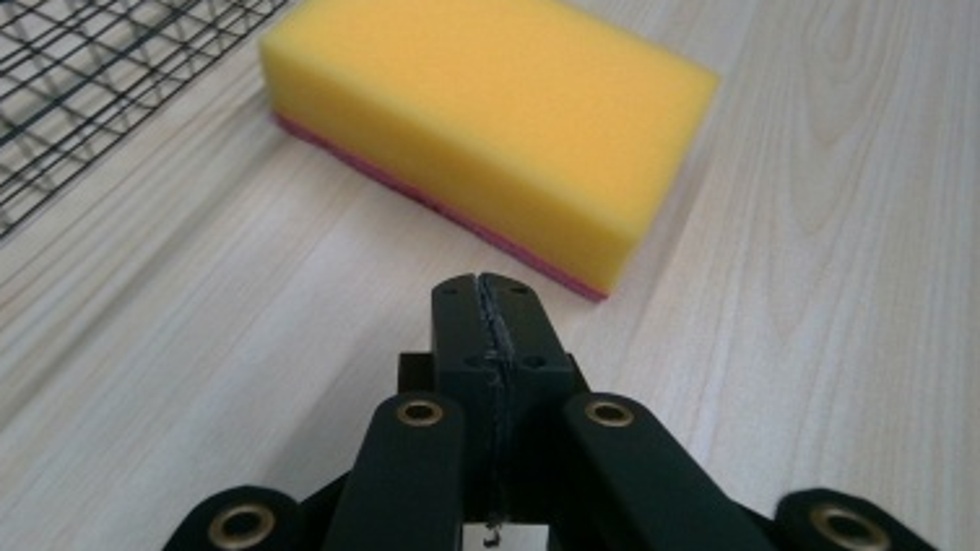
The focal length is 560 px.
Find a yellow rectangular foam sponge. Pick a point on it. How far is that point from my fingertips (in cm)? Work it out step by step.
Where the fingertips would meet: at (480, 315), depth ~ 11.2 cm
Yellow rectangular foam sponge: at (500, 105), depth ~ 14.6 cm
Ahead = object depth - fingertip depth = 14.6 - 11.2 = 3.4 cm
Right of the fingertips ~ 0.9 cm
Down from the fingertips ~ -5.3 cm
Distance = sqrt(ahead**2 + right**2 + down**2) = sqrt(3.4**2 + 0.9**2 + (-5.3)**2) = 6.4 cm
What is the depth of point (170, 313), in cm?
13.7
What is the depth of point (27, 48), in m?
0.166
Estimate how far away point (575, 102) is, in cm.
15.0
